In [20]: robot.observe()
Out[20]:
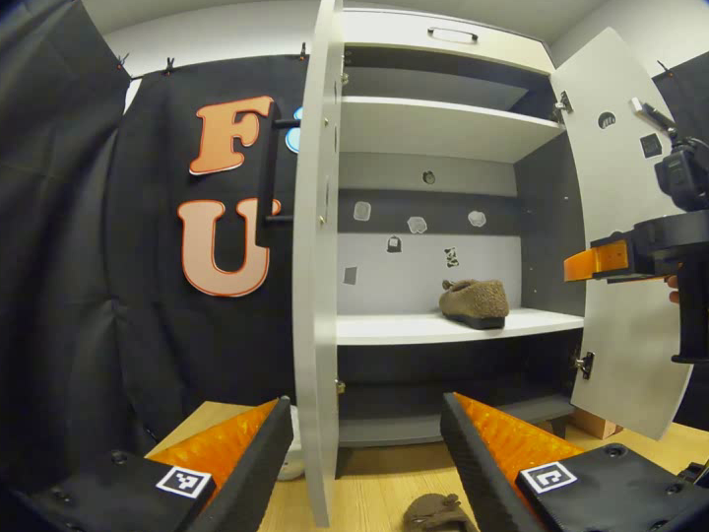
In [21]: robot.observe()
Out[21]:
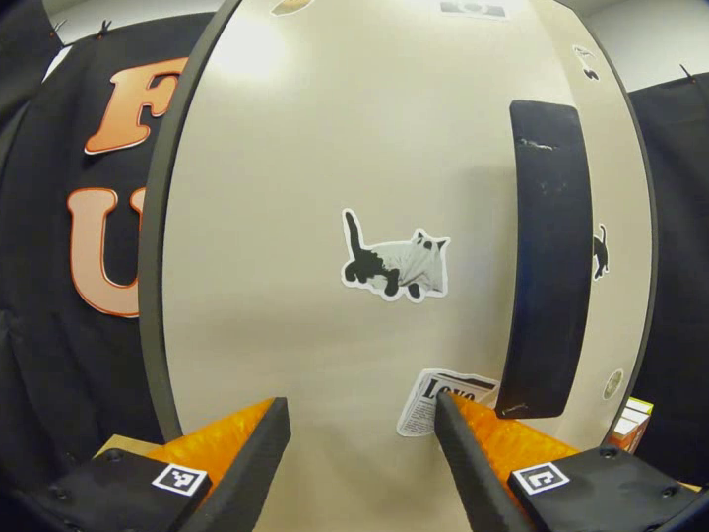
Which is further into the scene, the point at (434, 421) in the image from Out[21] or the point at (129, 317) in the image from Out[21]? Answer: The point at (129, 317) in the image from Out[21]
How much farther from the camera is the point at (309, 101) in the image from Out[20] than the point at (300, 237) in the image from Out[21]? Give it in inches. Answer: 2.7 inches
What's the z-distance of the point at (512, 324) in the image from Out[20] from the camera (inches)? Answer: 19.9 inches
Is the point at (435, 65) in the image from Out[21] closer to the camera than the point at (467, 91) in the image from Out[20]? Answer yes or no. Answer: Yes
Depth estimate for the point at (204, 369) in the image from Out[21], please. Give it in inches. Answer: 5.5 inches
